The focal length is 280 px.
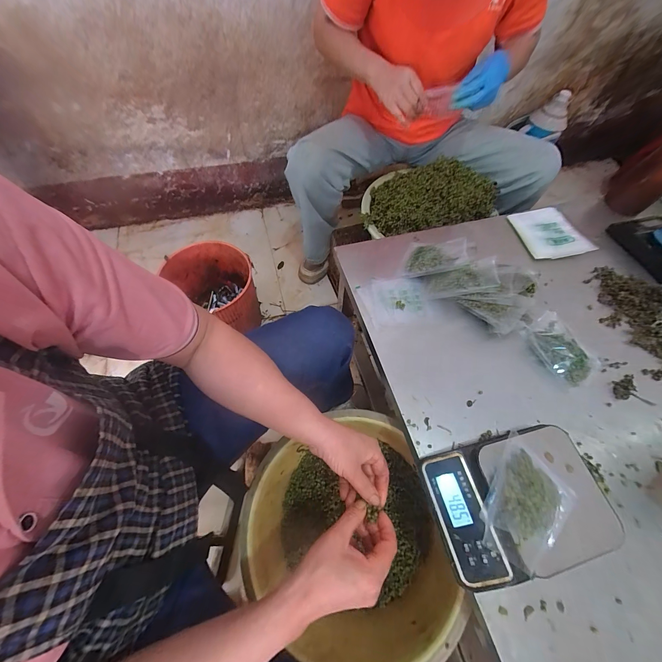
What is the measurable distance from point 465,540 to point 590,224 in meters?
0.819

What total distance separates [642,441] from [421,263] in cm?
46.7

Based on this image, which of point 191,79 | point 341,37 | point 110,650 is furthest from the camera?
point 191,79

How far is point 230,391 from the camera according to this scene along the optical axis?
0.382 meters

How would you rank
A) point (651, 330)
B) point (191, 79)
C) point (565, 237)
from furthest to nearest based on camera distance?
point (191, 79) > point (565, 237) > point (651, 330)

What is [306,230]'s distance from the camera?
0.933m

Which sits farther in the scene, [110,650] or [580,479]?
[580,479]

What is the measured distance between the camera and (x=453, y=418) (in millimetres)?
450

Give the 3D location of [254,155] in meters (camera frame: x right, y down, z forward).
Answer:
(-0.324, -0.739, 1.184)

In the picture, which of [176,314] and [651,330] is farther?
[651,330]

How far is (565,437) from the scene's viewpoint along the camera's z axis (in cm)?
39.8

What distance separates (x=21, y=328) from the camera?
18.2 cm

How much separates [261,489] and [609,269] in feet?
2.800

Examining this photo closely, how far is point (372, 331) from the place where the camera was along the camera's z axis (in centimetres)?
52.3

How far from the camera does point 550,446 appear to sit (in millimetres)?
389

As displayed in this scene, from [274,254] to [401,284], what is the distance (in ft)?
2.597

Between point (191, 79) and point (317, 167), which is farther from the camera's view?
point (191, 79)

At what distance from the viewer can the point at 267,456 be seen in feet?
1.699

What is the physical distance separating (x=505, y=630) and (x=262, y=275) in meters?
1.145

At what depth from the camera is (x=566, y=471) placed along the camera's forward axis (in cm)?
37.6

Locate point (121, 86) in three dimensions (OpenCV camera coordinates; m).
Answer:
(-0.670, -0.782, 0.901)

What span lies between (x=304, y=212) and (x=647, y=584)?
98.7 centimetres

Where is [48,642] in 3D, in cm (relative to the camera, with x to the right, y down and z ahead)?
(-18.7, 20.6, 18.6)
